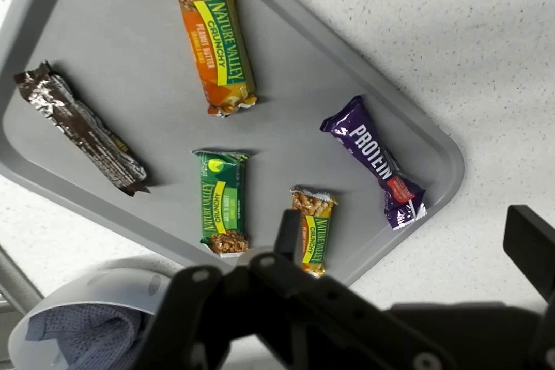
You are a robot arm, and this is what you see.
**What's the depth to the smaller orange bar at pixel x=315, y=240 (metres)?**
Around 0.414 metres.

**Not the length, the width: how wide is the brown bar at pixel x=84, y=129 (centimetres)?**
Probably around 3.1 centimetres.

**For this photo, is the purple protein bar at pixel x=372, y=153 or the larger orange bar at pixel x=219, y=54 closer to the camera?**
Looks like the larger orange bar.

